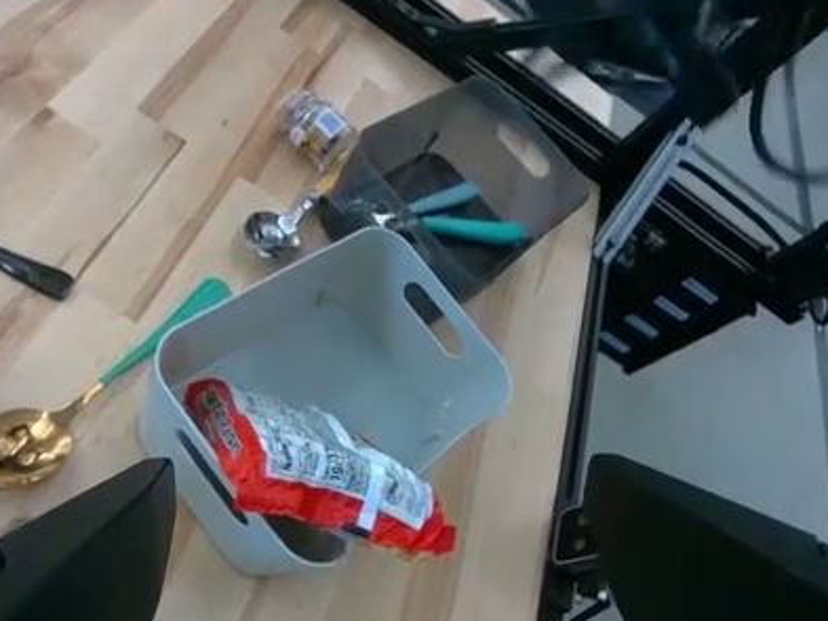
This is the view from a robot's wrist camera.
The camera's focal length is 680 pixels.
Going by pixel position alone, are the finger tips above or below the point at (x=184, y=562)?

Above

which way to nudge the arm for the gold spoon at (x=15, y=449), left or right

Left

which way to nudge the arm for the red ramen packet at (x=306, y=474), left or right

Left

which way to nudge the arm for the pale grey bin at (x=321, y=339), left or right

Left

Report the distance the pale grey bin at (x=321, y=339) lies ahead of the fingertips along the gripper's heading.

13.6 in

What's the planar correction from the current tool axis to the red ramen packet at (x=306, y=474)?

0.7 in left, 3.6 in down

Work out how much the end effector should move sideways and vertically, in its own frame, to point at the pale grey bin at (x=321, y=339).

0.4 in left, 3.4 in down

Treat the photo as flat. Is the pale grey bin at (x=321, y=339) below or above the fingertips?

Above

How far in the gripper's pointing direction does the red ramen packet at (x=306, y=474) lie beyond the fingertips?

6.6 in

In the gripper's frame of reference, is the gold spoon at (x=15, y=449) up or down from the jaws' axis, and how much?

3.8 in down

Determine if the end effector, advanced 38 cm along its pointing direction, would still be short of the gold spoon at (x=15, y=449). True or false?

False

